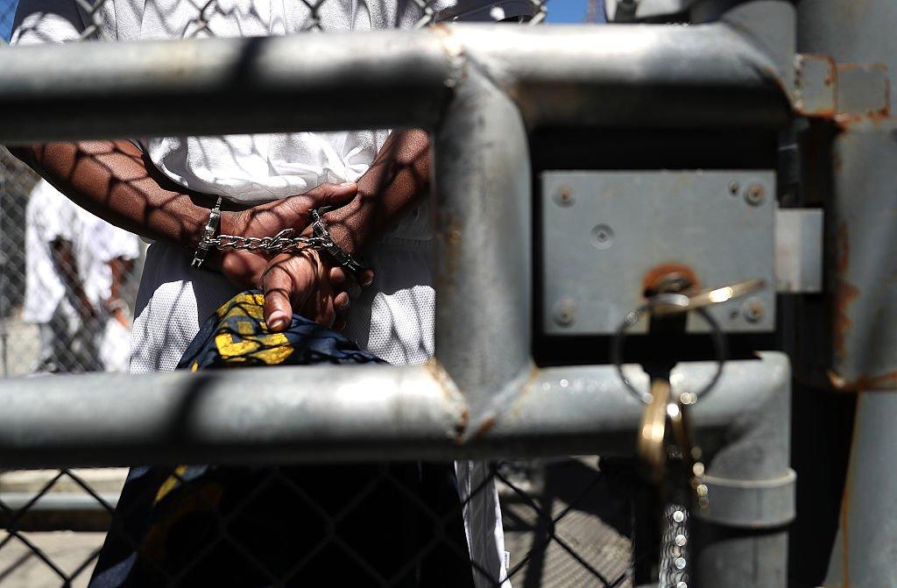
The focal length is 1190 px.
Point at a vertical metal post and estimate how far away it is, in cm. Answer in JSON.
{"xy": [483, 243], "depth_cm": 76.9}
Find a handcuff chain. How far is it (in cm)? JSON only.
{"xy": [268, 243], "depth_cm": 114.9}
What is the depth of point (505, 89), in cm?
76.6
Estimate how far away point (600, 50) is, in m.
0.77
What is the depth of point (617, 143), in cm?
79.0
